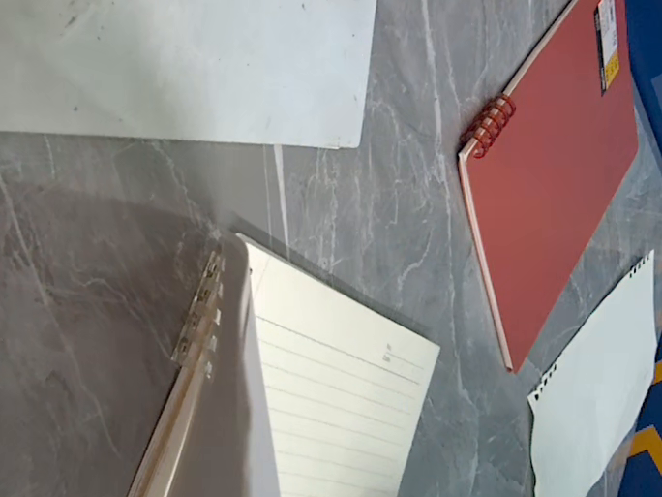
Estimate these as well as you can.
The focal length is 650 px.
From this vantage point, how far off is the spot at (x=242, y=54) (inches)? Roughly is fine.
9in

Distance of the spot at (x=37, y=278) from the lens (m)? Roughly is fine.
0.20m

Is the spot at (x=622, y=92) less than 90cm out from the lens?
yes

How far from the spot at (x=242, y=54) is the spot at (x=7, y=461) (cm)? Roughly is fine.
15cm

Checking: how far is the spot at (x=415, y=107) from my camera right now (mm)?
350mm

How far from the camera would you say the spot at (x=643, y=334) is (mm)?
714mm

